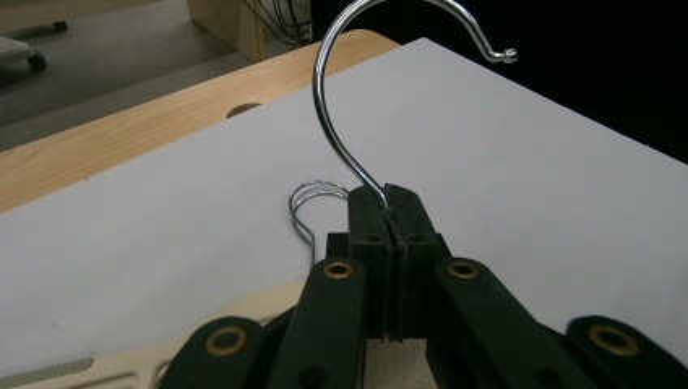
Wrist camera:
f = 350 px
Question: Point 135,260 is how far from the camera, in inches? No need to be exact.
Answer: Somewhere near 8 in.

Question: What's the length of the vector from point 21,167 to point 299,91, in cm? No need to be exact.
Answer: The distance is about 24 cm.

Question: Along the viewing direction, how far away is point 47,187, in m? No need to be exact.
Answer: Approximately 0.26 m.

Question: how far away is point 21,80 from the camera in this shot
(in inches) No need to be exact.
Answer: That's 52 in.

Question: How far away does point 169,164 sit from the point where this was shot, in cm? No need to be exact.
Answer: Around 26 cm.

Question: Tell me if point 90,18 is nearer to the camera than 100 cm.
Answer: no

